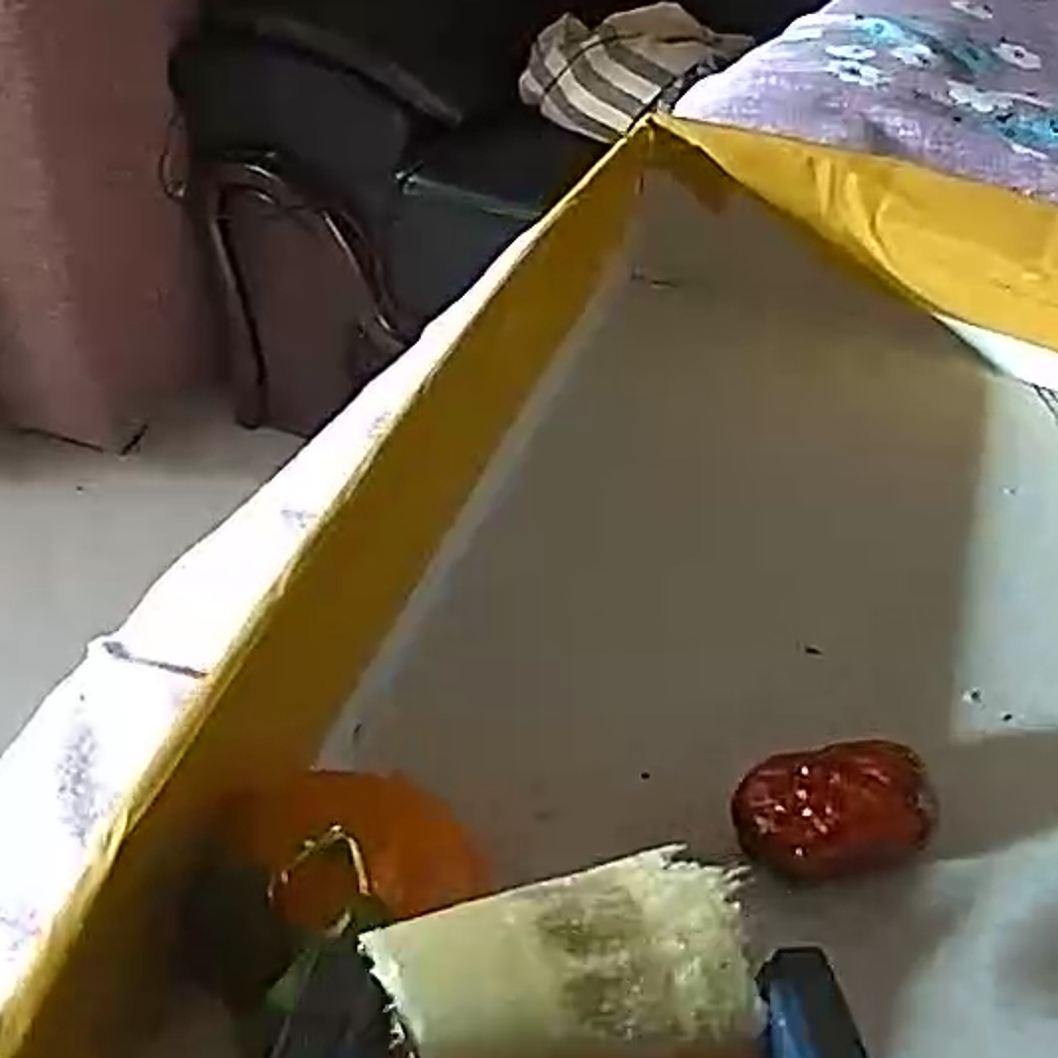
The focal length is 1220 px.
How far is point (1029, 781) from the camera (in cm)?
19.4
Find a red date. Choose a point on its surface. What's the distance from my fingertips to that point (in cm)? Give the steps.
Where the fingertips would meet: at (570, 983), depth ≈ 13.1 cm
Red date: at (828, 812), depth ≈ 17.2 cm
Forward = object depth - fingertip depth = 17.2 - 13.1 = 4.1 cm
Right of the fingertips ≈ 3.7 cm
Down from the fingertips ≈ -1.4 cm
Total distance = sqrt(forward^2 + right^2 + down^2) = sqrt(4.1^2 + 3.7^2 + (-1.4)^2) = 5.7 cm
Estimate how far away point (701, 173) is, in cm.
25.8
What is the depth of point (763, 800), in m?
0.174
